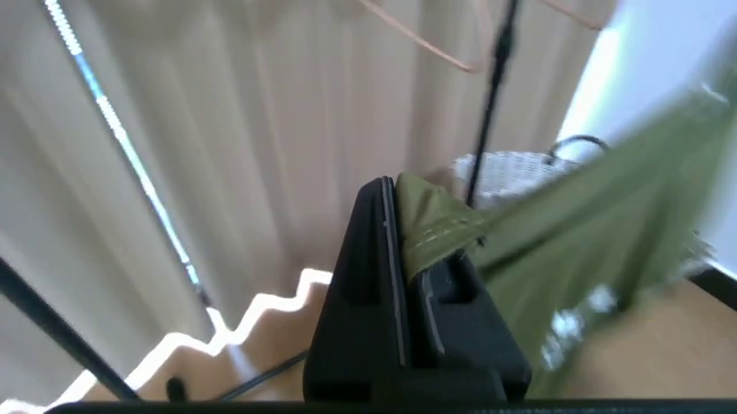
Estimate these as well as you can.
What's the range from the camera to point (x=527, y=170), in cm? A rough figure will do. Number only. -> 96
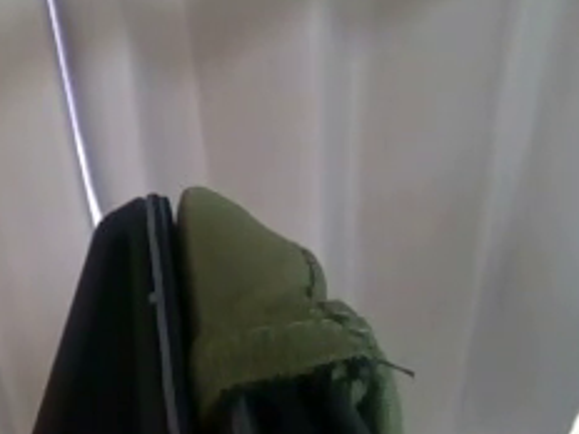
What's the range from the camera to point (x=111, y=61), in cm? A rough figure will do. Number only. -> 58
